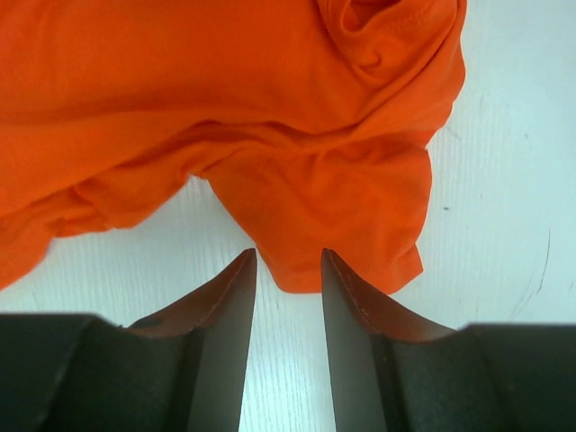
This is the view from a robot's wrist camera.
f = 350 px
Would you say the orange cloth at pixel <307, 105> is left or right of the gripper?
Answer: right
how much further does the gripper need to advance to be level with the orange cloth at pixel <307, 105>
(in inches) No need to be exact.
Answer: 4 inches
